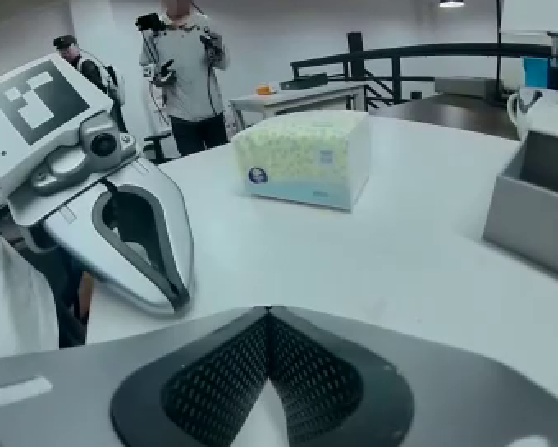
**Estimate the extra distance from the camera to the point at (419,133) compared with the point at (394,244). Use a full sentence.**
Depth-wise, the point at (419,133) exceeds the point at (394,244) by 0.21 m.

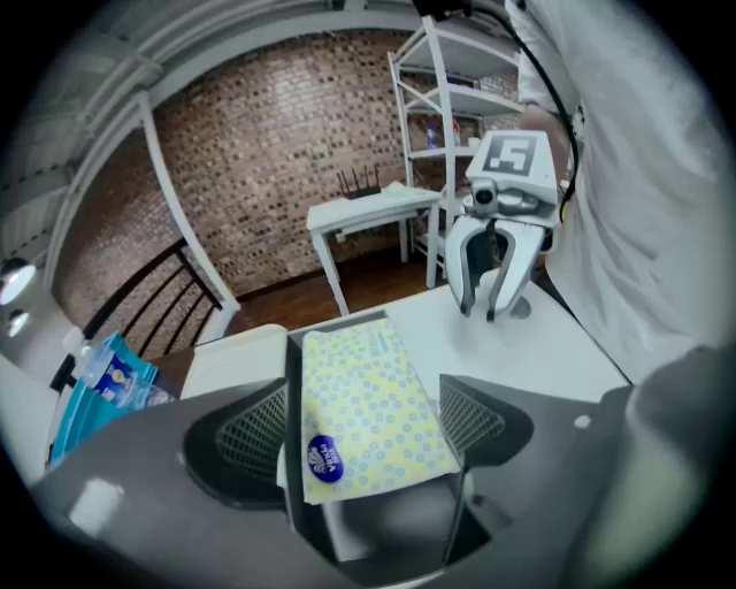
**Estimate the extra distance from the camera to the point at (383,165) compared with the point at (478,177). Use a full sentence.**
Depth-wise, the point at (383,165) exceeds the point at (478,177) by 1.28 m.

